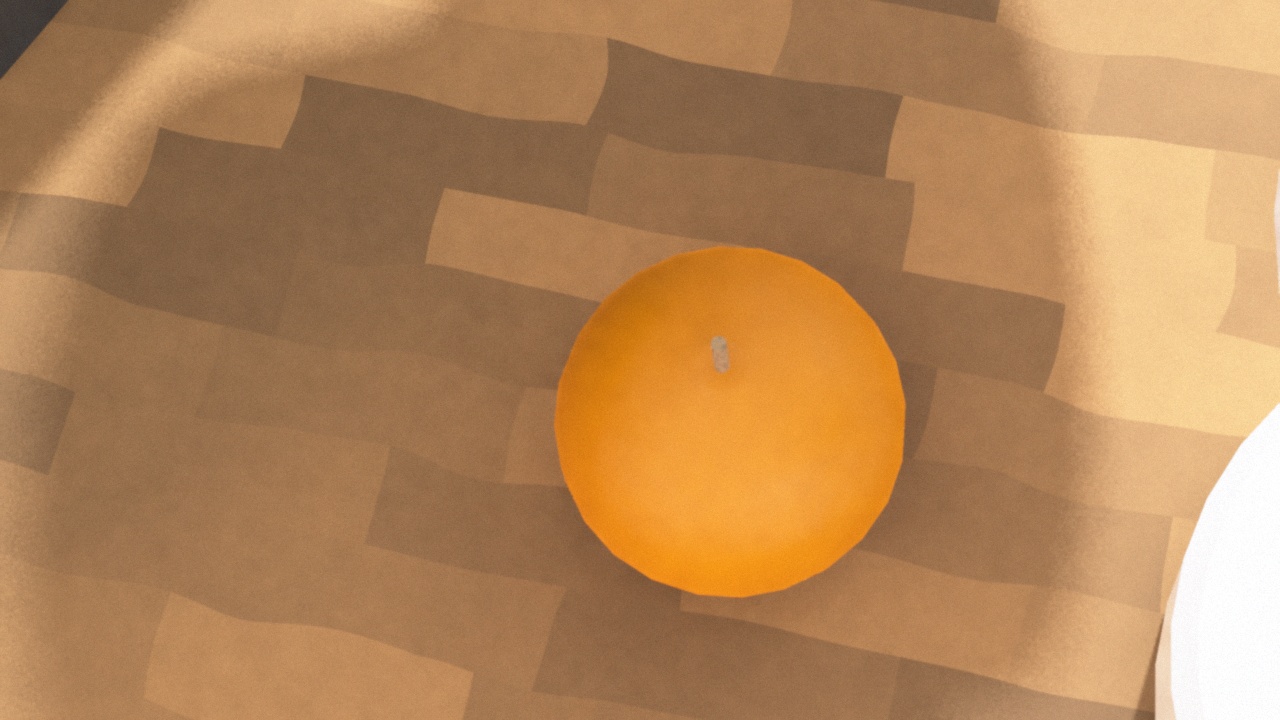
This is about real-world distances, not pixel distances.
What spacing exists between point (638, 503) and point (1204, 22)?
0.156 m

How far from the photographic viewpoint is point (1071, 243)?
507 mm

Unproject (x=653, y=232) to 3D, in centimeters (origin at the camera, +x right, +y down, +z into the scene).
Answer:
(0.3, -2.4, 51.5)

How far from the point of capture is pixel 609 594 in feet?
1.610

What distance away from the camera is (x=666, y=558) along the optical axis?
0.455 metres

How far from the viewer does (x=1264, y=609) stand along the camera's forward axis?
1.459 ft

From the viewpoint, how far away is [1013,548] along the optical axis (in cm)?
48.8

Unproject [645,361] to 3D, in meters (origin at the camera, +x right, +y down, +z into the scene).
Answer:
(0.001, 0.000, 0.448)

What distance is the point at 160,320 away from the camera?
1.694 ft

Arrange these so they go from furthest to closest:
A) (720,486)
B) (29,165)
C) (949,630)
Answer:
(29,165) > (949,630) > (720,486)

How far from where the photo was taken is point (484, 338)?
51.0cm

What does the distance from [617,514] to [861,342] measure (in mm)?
49

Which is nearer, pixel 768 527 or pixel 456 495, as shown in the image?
pixel 768 527

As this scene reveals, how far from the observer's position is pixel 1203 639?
1.456 feet

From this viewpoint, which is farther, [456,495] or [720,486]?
[456,495]

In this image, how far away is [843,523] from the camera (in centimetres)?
45.4

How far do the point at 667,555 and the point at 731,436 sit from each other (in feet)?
0.082

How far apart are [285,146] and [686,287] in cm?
10.9

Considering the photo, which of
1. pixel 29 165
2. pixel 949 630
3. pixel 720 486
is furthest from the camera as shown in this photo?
pixel 29 165

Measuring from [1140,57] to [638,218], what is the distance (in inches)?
3.93

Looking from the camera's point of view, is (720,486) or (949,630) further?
(949,630)

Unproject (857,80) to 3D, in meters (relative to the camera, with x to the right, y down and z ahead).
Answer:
(0.041, -0.053, 0.523)

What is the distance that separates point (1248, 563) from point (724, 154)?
131 millimetres
